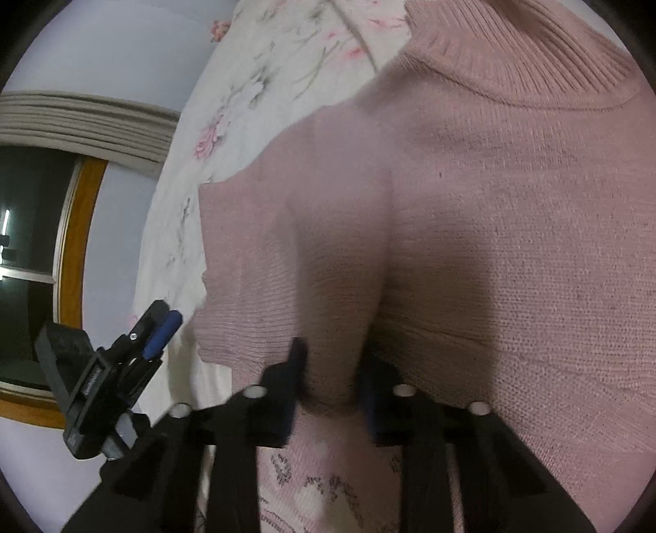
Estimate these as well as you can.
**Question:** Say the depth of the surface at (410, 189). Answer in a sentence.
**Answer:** Measured from the camera, the surface at (410, 189) is 11.2cm away.

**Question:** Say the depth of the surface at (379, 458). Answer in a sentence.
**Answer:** Measured from the camera, the surface at (379, 458) is 10.1cm away.

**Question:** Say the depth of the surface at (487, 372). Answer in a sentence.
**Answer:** Measured from the camera, the surface at (487, 372) is 7.8cm away.

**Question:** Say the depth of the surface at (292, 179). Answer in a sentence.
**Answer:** Measured from the camera, the surface at (292, 179) is 16.8cm away.

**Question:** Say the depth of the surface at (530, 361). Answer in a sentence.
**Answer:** Measured from the camera, the surface at (530, 361) is 6.7cm away.

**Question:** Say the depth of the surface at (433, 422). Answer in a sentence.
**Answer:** Measured from the camera, the surface at (433, 422) is 6.2cm away.

